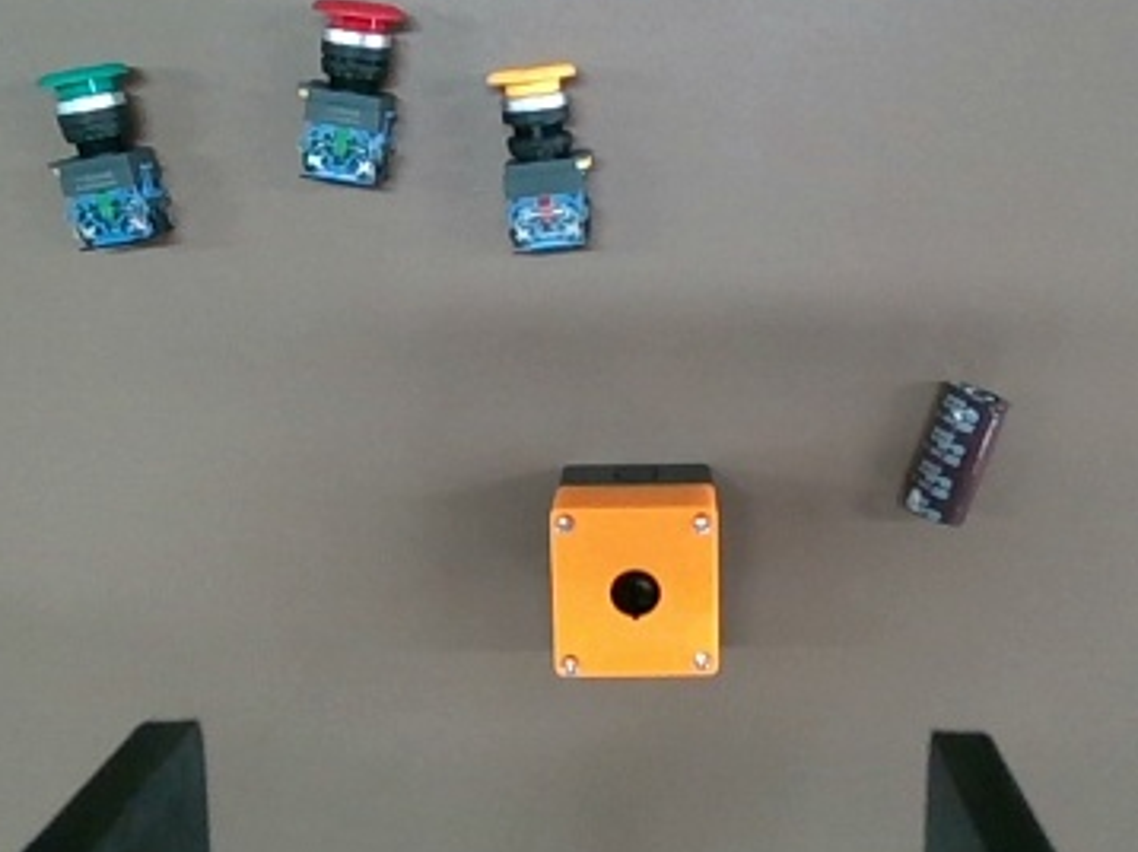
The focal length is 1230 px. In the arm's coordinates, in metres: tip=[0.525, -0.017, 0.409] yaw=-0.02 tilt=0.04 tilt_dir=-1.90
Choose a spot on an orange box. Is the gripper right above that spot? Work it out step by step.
Orange box: at (634, 529)
Going straight down, the gripper lands at: (638, 304)
Gap right in the image ≈ -0.003 m
Gap up in the image ≈ -0.089 m
Image right, in the arm's axes = (cos(yaw), sin(yaw)) = (cos(-0.02), sin(-0.02)) = (1.000, -0.020)
Image up, in the arm's axes = (-sin(yaw), cos(yaw)) = (0.020, 1.000)
Move = gap right * image right + gap up * image up = -0.003 * (1.000, -0.020) + (-0.089) * (0.020, 1.000) = (-0.005, -0.089) m
Goal = tip + move = (0.525, -0.017) + (-0.005, -0.089) = (0.520, -0.106) m
Distance to move = sqrt((-0.005)^2 + (-0.089)^2) = 0.089 m
Lined up (within 0.02 m)? 0.089 >= 0.02, so no
